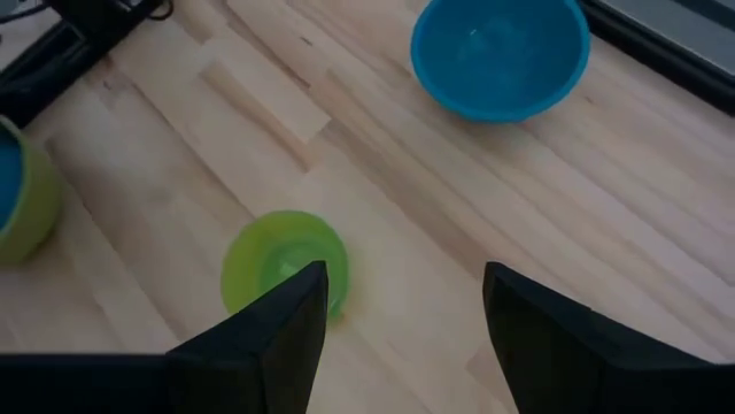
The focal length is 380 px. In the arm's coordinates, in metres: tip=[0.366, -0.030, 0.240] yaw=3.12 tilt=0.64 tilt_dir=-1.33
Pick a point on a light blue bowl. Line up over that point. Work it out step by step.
Light blue bowl: pixel (498, 50)
Going straight down, the gripper lands at: (434, 297)
Gap right in the image ≈ 0.078 m
Gap up in the image ≈ 0.248 m
Image right, in the arm's axes = (cos(yaw), sin(yaw)) = (cos(3.12), sin(3.12)) = (-1.000, 0.022)
Image up, in the arm's axes = (-sin(yaw), cos(yaw)) = (-0.022, -1.000)
Move = gap right × image right + gap up × image up = 0.078 × (-1.000, 0.022) + 0.248 × (-0.022, -1.000) = (-0.083, -0.246) m
New position = tip + move = (0.366, -0.030) + (-0.083, -0.246) = (0.283, -0.276) m
Distance to move = √((-0.083)² + (-0.246)²) = 0.260 m
Lined up before the move (within 0.02 m)? 0.260 ≥ 0.02, so no
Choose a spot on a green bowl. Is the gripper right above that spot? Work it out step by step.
Green bowl: pixel (289, 239)
Going straight down, the gripper lands at: (434, 297)
Gap right in the image ≈ -0.143 m
Gap up in the image ≈ 0.058 m
Image right, in the arm's axes = (cos(yaw), sin(yaw)) = (cos(3.12), sin(3.12)) = (-1.000, 0.022)
Image up, in the arm's axes = (-sin(yaw), cos(yaw)) = (-0.022, -1.000)
Move = gap right × image right + gap up × image up = -0.143 × (-1.000, 0.022) + 0.058 × (-0.022, -1.000) = (0.142, -0.061) m
New position = tip + move = (0.366, -0.030) + (0.142, -0.061) = (0.508, -0.091) m
Distance to move = √(0.142² + (-0.061)²) = 0.155 m
Lined up (within 0.02 m)? 0.155 ≥ 0.02, so no
